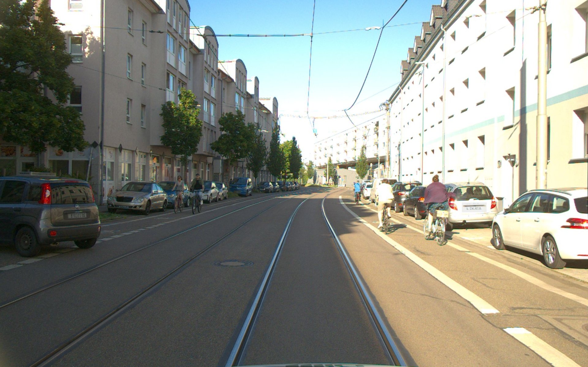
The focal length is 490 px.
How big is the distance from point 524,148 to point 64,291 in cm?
1746

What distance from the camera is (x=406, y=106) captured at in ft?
154

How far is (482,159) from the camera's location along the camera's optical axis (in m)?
24.6

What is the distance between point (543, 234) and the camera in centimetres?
988

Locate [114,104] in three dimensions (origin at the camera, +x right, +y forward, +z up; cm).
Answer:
(-1074, 2883, 422)

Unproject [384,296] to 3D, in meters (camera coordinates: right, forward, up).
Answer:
(1.18, 6.80, -1.52)

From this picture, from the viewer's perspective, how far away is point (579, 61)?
50.4ft

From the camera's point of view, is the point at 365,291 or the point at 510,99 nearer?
the point at 365,291

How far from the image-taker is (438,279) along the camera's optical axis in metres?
7.99

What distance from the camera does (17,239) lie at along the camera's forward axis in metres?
9.60

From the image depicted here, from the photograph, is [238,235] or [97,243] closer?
[97,243]

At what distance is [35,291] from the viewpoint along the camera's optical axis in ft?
22.1

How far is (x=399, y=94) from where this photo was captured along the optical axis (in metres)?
52.1

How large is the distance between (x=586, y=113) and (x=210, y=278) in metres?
13.5

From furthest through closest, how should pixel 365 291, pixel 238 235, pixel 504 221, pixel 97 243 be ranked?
1. pixel 238 235
2. pixel 504 221
3. pixel 97 243
4. pixel 365 291

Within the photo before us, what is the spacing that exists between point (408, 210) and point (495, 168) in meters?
4.53

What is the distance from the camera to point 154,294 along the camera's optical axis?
21.9 ft

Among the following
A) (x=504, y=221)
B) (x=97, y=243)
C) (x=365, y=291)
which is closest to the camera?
(x=365, y=291)

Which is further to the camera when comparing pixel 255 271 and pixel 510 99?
pixel 510 99

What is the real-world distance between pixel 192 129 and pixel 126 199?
1243 cm

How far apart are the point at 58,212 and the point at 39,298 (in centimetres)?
347

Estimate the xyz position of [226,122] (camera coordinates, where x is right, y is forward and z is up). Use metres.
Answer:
(-7.24, 49.42, 5.56)

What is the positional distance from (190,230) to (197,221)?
11.0 feet
